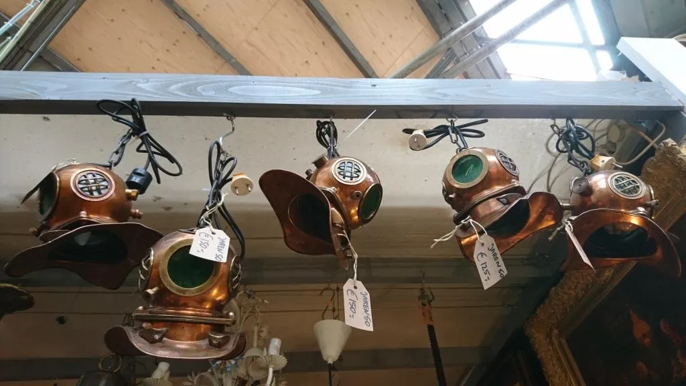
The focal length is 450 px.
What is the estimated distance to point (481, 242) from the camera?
1.17m

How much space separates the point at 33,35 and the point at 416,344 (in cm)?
256

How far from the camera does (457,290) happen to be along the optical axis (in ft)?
8.06

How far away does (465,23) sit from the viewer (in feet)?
8.27

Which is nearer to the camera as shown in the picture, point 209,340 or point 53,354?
point 209,340

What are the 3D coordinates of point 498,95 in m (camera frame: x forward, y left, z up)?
(1.48, -0.51, 0.32)

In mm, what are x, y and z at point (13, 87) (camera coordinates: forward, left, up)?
(1361, 1000, 320)

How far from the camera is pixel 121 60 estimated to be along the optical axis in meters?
2.78

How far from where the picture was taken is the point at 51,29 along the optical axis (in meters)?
2.25

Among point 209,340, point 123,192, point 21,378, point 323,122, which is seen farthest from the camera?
point 21,378

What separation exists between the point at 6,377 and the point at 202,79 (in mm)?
2035

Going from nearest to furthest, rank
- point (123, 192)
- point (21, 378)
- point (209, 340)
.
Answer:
point (209, 340)
point (123, 192)
point (21, 378)

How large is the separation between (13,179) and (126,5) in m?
1.31

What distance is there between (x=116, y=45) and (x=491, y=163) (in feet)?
8.03

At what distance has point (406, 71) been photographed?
2.44 m

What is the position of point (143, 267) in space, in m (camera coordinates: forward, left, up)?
(1.06, 0.47, -0.18)

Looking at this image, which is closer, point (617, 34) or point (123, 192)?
point (123, 192)

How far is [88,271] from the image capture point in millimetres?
1301

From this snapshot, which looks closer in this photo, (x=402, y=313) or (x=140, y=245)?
(x=140, y=245)

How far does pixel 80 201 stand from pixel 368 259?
1310 millimetres

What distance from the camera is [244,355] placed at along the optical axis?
5.38 feet

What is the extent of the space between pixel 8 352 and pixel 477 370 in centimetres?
260

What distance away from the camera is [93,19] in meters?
2.62
